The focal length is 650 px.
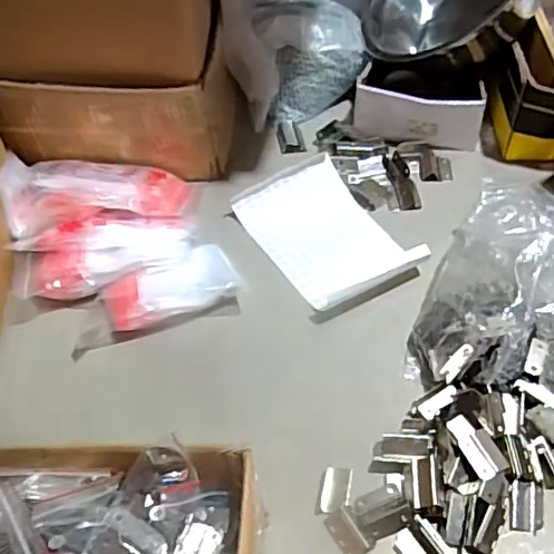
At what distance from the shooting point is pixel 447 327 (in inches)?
22.93

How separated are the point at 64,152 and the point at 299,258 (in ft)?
0.896

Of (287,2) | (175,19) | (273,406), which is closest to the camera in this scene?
(273,406)

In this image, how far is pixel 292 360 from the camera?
0.607 metres

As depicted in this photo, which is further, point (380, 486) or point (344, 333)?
point (344, 333)

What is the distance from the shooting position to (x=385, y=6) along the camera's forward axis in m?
0.863

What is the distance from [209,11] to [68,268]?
30.1 centimetres

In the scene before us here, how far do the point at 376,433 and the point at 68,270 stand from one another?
1.071ft

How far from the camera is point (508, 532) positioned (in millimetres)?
495

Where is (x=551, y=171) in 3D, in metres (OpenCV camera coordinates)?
(0.336, -0.130, 0.774)

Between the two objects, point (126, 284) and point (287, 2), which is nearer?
point (126, 284)

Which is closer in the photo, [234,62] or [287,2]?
[234,62]

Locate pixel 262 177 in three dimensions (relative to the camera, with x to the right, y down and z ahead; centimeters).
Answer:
(-1.2, -10.8, 76.1)

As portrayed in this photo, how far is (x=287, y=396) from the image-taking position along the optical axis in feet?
1.906

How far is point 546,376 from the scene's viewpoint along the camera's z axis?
22.48 inches

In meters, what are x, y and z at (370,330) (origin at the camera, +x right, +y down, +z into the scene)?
(0.092, 0.053, 0.628)

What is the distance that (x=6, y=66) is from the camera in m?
0.690

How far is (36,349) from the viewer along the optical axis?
621 mm

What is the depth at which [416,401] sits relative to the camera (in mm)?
567

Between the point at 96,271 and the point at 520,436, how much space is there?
0.425m

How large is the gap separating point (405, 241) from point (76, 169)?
13.31 inches

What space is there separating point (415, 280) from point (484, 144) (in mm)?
251

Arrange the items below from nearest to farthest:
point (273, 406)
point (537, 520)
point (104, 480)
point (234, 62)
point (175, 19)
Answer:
point (104, 480), point (537, 520), point (273, 406), point (175, 19), point (234, 62)
